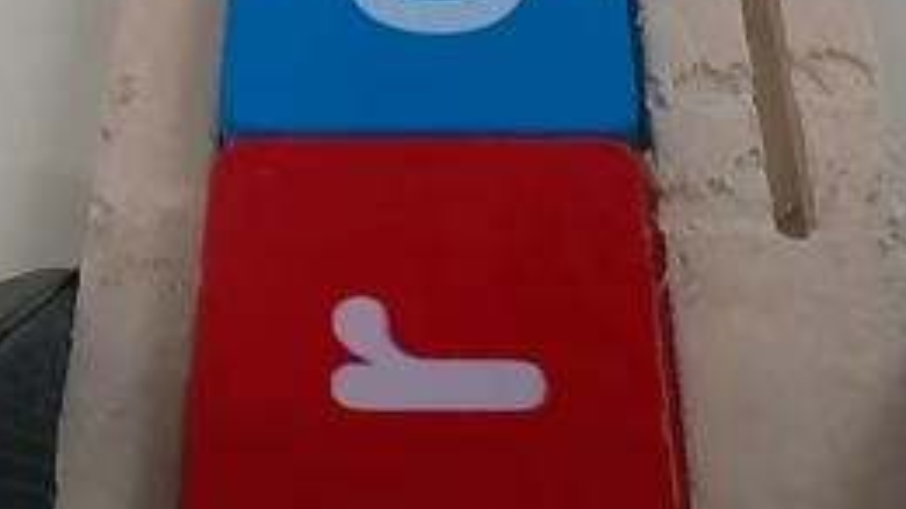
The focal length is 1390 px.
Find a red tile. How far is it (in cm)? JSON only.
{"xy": [430, 385], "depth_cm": 8.6}
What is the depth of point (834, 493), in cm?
8.9
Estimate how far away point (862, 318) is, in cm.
9.6
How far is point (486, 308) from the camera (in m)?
0.089
